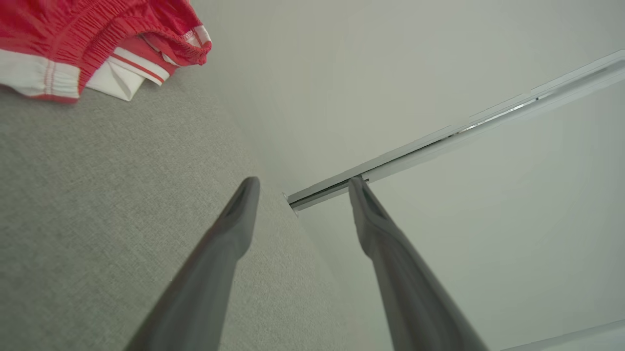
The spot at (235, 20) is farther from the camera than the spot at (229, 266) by 522 mm.
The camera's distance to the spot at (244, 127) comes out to 705 mm.
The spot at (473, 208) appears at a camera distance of 669 mm.
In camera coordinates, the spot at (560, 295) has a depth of 680 mm.
